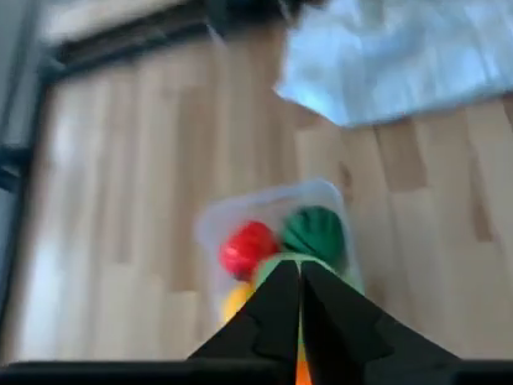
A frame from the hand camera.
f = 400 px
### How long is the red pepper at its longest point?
0.058m

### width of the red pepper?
0.038m

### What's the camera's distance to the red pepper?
0.392m

